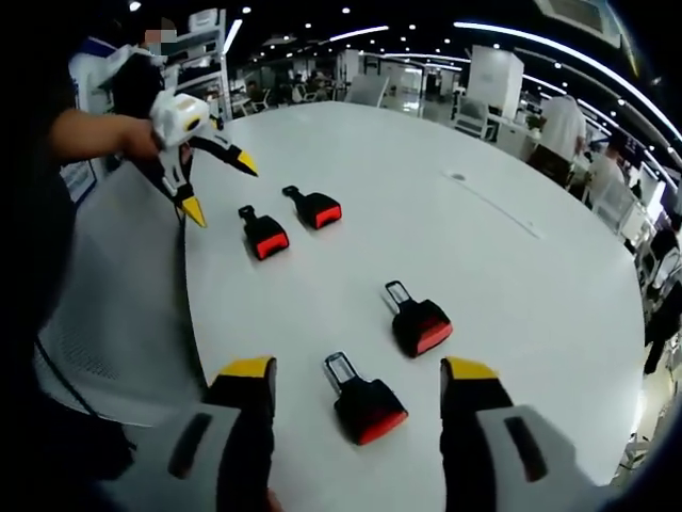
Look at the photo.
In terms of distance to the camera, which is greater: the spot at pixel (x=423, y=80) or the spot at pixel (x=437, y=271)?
the spot at pixel (x=423, y=80)
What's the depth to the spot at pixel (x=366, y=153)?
56.8 centimetres
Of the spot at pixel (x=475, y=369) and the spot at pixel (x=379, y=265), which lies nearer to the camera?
the spot at pixel (x=475, y=369)
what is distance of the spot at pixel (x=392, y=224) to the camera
34.3 centimetres
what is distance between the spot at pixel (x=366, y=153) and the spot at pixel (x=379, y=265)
41.5 centimetres
